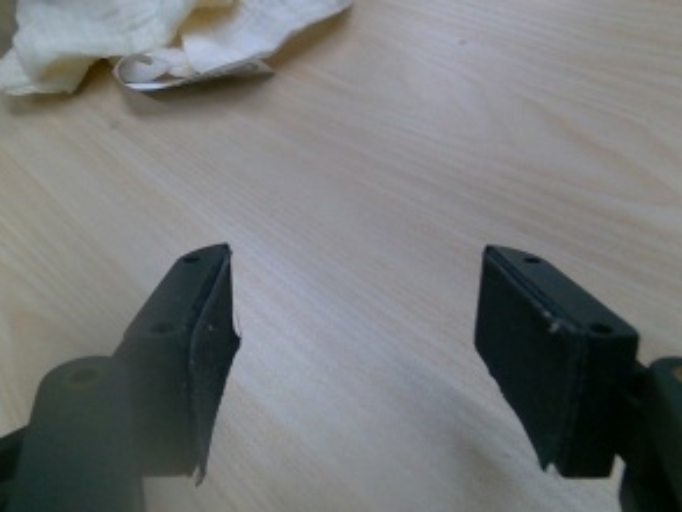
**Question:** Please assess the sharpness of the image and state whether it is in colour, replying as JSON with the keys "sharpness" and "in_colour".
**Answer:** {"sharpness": "somewhat soft", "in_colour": true}

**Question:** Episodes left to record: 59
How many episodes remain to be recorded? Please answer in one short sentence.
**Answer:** There are 59 episodes left to record.

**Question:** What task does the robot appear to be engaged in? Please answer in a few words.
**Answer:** Possibly preparing to manipulate a cloth.

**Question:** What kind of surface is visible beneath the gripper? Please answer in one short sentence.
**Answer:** The surface is light-coloured with a wood-grain pattern.

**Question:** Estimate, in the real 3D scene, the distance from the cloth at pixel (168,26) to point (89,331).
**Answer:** 15.9 cm

